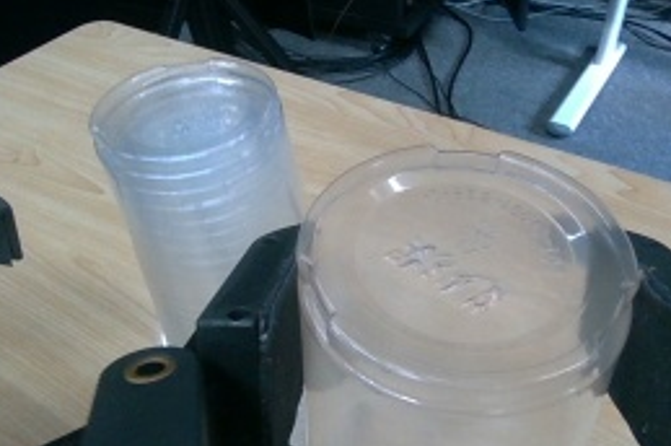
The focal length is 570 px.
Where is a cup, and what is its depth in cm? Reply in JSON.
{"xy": [187, 125], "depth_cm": 14.4}
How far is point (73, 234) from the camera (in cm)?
37.9
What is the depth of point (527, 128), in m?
1.485
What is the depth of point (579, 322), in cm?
7.8
